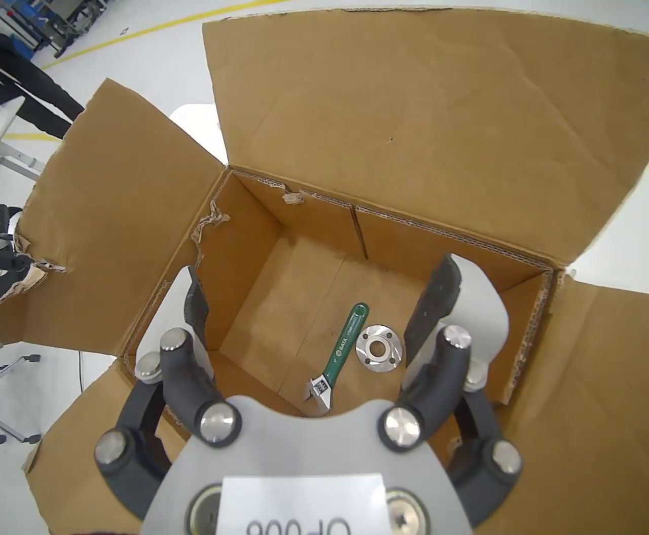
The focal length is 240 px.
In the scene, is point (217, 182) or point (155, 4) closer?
point (217, 182)

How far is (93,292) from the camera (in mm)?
212

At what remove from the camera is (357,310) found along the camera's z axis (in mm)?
326

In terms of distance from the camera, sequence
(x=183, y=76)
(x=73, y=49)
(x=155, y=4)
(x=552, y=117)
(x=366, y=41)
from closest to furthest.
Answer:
(x=552, y=117) < (x=366, y=41) < (x=183, y=76) < (x=155, y=4) < (x=73, y=49)

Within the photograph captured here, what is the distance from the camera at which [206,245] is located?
0.28 m

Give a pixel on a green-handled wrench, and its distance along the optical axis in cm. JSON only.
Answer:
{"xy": [341, 349], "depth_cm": 31.5}

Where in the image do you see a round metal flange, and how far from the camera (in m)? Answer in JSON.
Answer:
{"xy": [379, 349], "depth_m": 0.300}

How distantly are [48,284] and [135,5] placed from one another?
15.349ft

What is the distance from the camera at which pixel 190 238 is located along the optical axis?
264mm

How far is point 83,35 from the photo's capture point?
3.18 metres

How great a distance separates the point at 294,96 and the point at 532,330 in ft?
0.73

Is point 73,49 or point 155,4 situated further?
point 73,49

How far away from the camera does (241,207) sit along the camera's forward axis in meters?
0.30

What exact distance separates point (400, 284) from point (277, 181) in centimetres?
20.4

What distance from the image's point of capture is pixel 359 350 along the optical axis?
305 millimetres

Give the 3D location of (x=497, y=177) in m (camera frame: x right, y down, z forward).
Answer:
(0.115, -0.051, 0.141)

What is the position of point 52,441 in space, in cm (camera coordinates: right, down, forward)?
(-23.5, 16.6, 20.1)

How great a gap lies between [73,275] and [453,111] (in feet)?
1.01

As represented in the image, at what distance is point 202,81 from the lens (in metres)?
1.74
